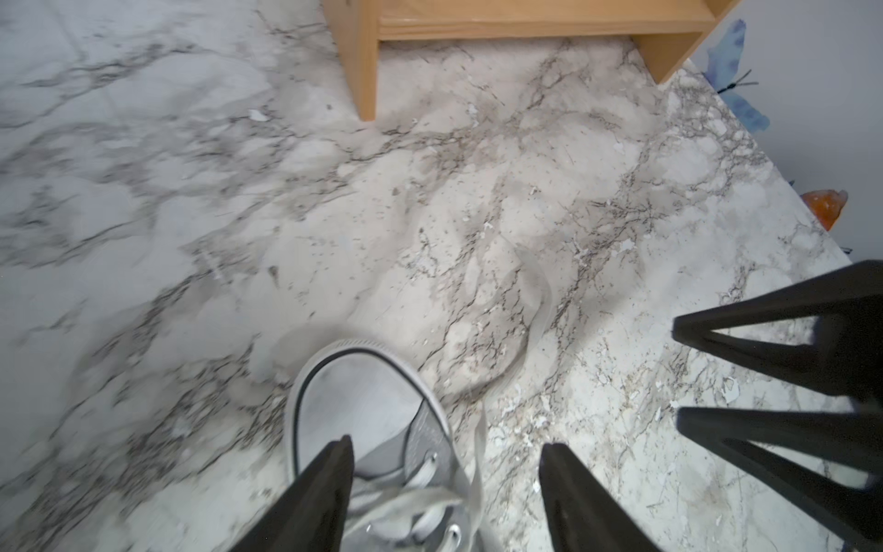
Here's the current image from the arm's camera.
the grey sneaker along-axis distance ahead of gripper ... 60 mm
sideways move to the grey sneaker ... Left: 46 mm
